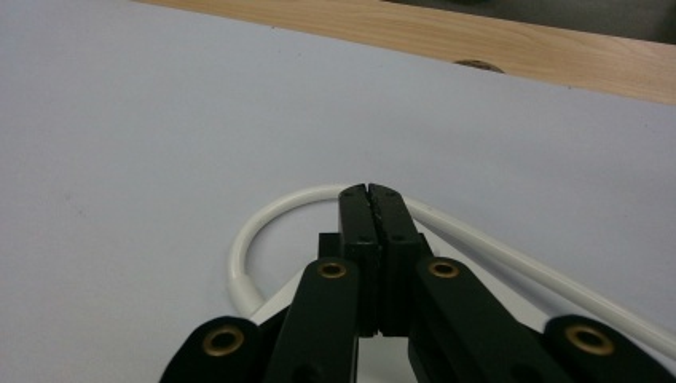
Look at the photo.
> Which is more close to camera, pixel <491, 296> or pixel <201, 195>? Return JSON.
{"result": "pixel <491, 296>"}
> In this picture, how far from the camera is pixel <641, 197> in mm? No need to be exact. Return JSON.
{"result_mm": 158}
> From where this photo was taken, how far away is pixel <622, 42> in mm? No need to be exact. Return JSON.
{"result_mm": 255}
